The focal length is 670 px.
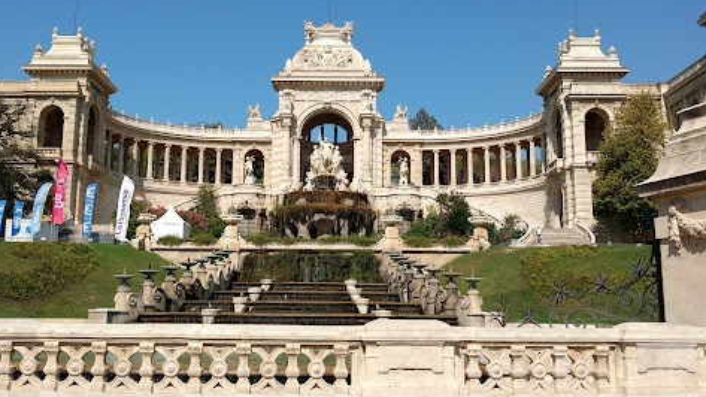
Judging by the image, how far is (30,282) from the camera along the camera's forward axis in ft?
93.2

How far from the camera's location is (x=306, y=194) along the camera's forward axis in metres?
59.0

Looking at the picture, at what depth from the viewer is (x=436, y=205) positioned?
2714 inches

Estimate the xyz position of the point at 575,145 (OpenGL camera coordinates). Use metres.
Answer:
(20.33, 4.88, -62.04)

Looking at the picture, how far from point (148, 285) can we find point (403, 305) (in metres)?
8.49

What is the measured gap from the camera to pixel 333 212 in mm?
54473

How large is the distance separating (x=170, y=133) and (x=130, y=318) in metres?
62.0

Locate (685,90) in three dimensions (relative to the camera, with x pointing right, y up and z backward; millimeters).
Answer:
(27898, 9105, -57085)

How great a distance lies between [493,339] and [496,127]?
241ft

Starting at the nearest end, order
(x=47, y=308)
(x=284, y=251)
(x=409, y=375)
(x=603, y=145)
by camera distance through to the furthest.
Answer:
1. (x=409, y=375)
2. (x=47, y=308)
3. (x=284, y=251)
4. (x=603, y=145)

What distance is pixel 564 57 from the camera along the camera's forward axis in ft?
215

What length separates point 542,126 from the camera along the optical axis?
7241 cm

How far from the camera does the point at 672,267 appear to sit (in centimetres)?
945

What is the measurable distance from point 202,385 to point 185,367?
1438mm

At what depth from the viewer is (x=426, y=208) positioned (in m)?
68.8

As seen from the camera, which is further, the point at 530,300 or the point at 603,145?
the point at 603,145

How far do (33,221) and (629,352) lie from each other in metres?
39.8

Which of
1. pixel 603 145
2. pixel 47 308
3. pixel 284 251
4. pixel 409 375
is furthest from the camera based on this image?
pixel 603 145

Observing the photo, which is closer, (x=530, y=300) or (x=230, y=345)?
(x=230, y=345)

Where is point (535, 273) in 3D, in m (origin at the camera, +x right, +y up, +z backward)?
(8.46, -3.50, -31.64)

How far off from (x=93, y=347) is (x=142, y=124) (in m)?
72.4

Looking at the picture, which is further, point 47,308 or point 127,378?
point 47,308

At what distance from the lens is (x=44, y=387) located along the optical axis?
8.29 metres
